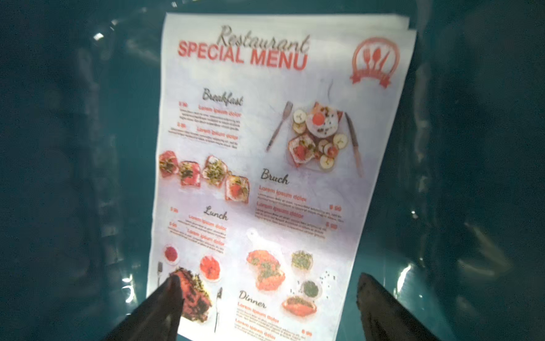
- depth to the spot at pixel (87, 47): 5 in
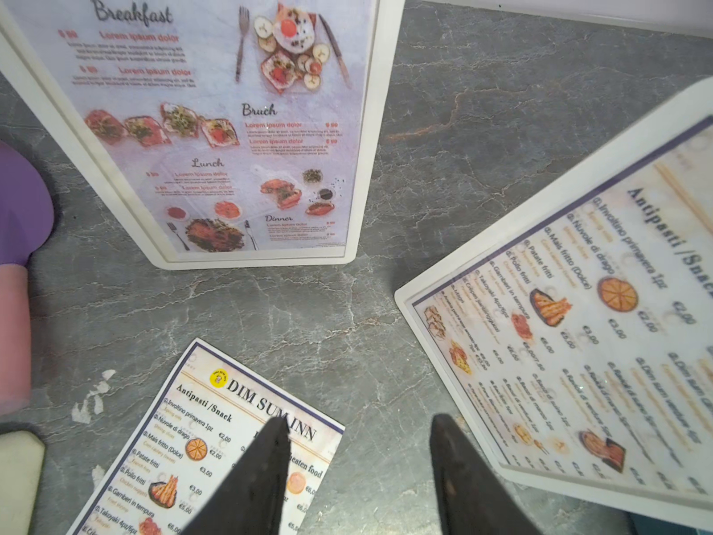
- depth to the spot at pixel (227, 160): 7 in
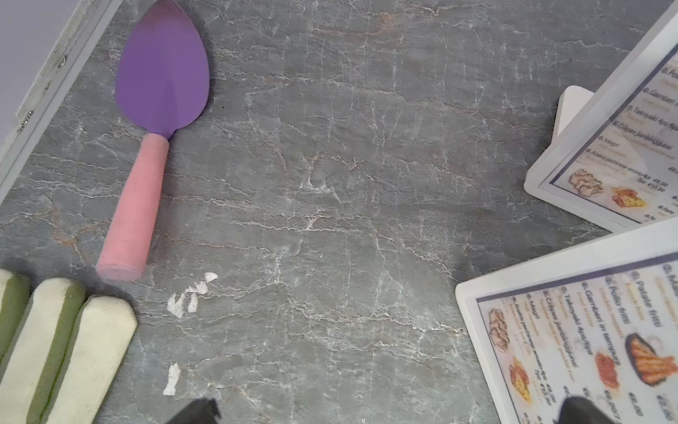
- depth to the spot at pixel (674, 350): 5 in
